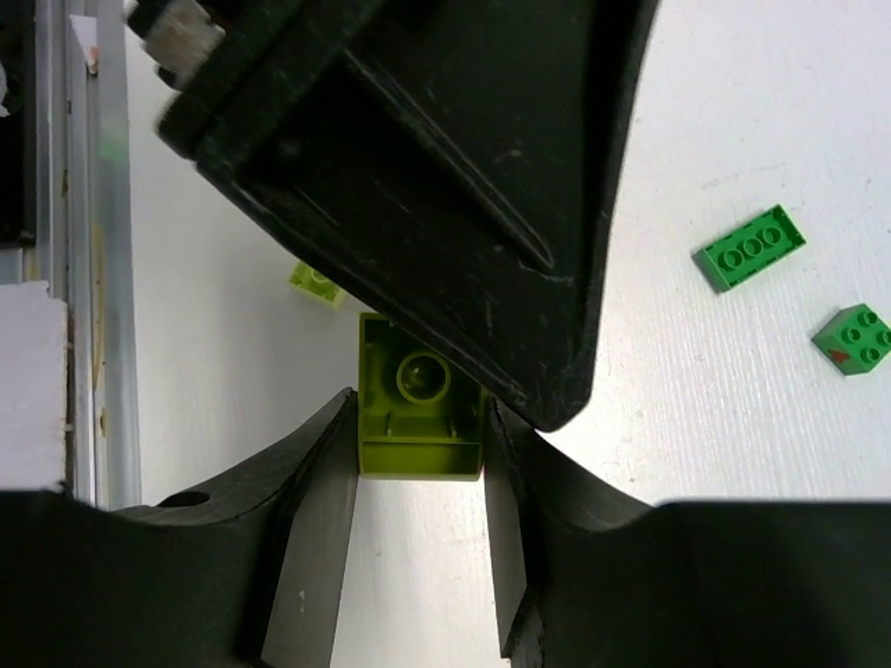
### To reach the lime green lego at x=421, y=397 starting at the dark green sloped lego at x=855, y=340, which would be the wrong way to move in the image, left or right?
right

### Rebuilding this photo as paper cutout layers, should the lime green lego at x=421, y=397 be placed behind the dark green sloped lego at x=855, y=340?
no

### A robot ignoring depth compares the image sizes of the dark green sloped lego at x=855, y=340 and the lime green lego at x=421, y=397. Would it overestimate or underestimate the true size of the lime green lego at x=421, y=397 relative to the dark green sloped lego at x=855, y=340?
overestimate

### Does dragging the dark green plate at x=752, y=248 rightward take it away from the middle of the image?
yes

